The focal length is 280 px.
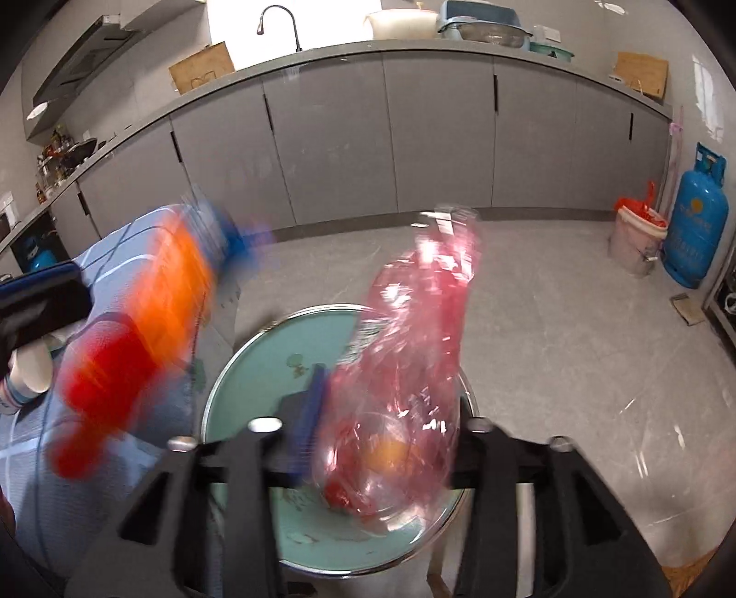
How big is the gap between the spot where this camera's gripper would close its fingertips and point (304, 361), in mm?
163

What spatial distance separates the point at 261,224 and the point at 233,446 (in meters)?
1.192

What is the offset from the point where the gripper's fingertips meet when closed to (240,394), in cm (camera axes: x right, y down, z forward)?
(-11.9, 4.8, 10.3)

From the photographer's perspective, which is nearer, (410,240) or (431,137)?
(431,137)

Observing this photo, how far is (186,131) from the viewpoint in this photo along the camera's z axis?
0.791 meters

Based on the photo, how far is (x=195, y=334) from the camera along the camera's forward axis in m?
0.247

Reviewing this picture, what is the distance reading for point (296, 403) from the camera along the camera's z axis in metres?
0.092

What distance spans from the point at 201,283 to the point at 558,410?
2.412ft

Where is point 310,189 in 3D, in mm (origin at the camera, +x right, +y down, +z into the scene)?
(-226, -440, 1025)

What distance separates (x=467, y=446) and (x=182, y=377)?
0.230m

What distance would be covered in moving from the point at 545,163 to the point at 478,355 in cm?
88.2

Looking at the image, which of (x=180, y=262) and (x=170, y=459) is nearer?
(x=170, y=459)

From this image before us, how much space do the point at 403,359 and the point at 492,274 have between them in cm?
89.7

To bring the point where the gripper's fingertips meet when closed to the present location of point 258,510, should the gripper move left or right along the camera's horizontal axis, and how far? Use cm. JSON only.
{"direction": "left", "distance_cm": 2.5}

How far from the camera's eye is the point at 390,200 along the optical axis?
1.067 metres

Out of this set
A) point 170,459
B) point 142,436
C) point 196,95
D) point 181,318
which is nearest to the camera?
point 170,459

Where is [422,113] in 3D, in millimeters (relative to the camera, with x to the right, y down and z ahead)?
(187, -663, 825)

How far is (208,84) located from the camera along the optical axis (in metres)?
0.675

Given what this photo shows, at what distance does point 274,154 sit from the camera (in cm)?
91.5

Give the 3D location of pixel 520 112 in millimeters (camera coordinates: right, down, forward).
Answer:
(575, -721, 781)

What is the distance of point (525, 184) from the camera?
99.1cm

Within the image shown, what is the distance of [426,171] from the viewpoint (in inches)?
38.67

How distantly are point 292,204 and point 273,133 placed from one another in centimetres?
30.6

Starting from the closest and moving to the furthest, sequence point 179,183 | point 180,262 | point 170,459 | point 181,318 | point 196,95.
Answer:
1. point 170,459
2. point 181,318
3. point 180,262
4. point 196,95
5. point 179,183

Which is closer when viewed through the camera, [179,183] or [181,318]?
[181,318]

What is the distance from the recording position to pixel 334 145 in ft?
2.978

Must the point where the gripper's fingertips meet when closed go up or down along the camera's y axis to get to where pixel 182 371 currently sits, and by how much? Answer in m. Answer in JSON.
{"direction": "down", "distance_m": 0.024}
